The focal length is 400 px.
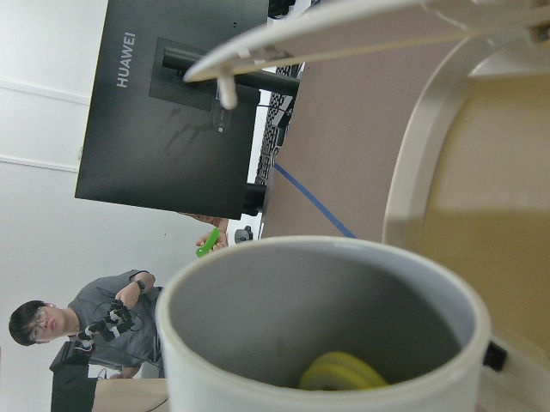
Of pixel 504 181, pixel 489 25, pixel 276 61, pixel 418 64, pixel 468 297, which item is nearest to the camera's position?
pixel 468 297

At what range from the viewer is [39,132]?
2.32 m

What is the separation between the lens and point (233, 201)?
823 millimetres

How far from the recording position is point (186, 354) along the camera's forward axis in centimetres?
9.0

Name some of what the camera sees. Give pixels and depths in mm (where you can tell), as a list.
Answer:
- dark monitor (173, 103): 770 mm
- person (87, 321)
- yellow lemon (345, 375): 130 mm

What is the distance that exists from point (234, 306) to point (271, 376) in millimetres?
31

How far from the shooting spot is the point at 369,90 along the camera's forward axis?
1.564ft

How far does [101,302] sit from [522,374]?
82.69 inches

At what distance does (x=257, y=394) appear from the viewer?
0.08m

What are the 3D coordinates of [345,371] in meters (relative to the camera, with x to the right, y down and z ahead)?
(0.023, 0.055, 0.132)

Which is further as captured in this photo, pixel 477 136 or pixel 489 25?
pixel 477 136

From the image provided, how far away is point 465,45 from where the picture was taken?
0.508 feet

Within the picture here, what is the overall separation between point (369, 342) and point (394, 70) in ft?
1.20

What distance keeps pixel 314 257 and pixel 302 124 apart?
543 millimetres

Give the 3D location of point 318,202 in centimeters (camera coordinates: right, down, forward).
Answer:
(6.1, -0.4, 56.9)

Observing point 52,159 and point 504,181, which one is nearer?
point 504,181

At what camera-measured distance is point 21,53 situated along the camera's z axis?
2175 millimetres

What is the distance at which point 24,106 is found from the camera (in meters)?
2.26
